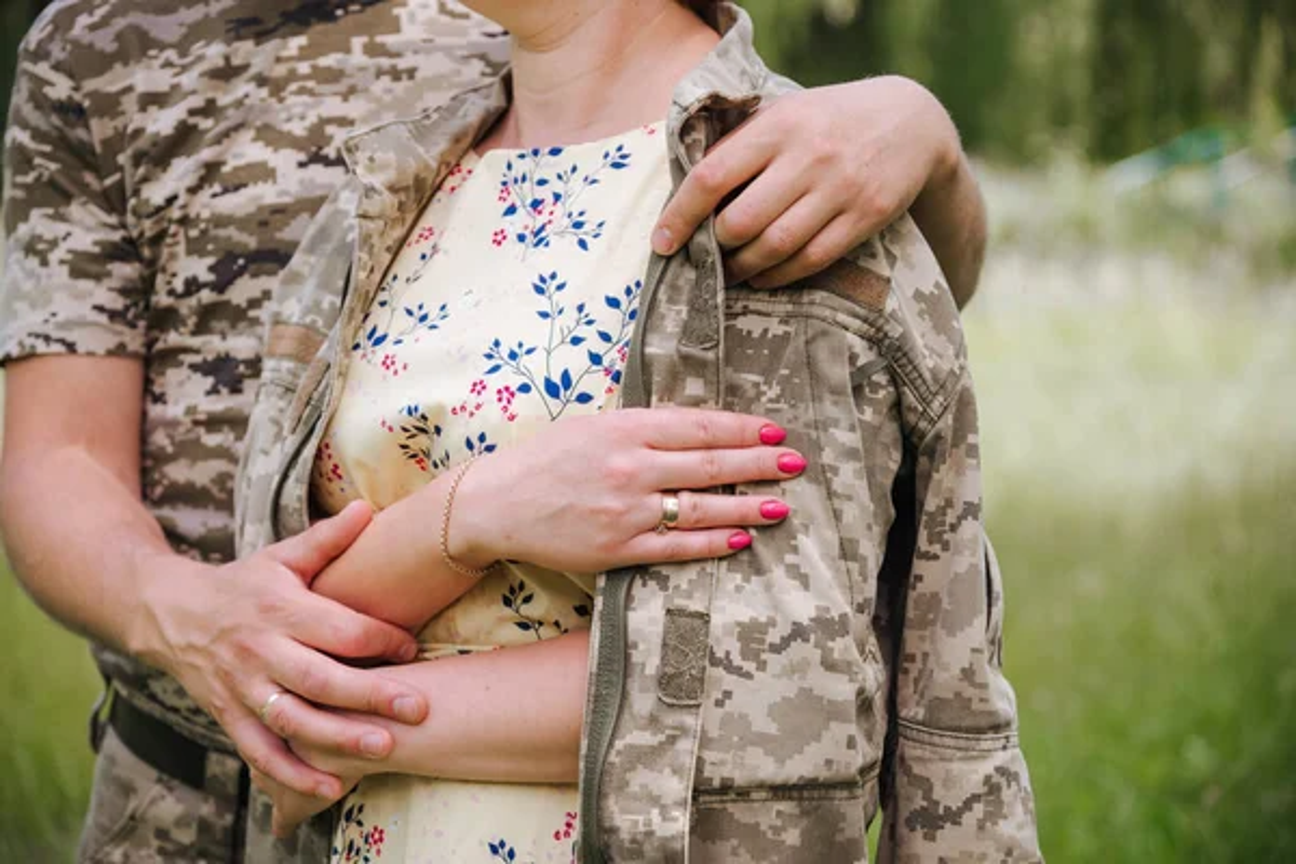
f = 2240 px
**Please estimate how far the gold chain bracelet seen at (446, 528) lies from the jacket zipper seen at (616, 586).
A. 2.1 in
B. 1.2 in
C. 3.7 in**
C.

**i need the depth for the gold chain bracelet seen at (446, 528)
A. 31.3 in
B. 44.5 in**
B.

